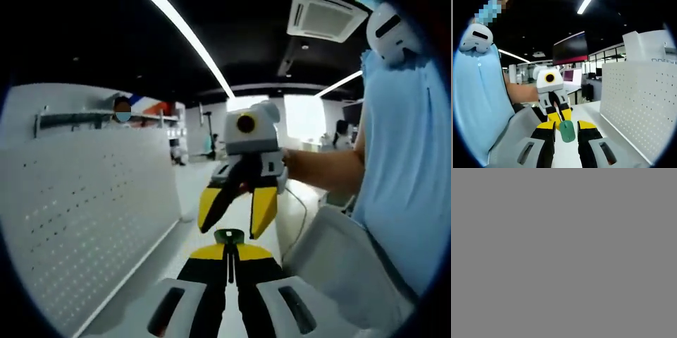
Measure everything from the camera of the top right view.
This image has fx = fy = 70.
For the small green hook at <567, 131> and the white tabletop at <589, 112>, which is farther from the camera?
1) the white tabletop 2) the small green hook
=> 1) the white tabletop
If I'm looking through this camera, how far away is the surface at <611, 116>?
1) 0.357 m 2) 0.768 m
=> 1) 0.357 m
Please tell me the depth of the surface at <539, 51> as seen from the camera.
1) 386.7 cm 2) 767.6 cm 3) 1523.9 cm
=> 1) 386.7 cm
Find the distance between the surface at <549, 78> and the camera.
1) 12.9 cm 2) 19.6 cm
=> 2) 19.6 cm
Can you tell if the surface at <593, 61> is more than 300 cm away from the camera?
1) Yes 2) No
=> 1) Yes
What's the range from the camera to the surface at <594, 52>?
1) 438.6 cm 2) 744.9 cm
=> 1) 438.6 cm
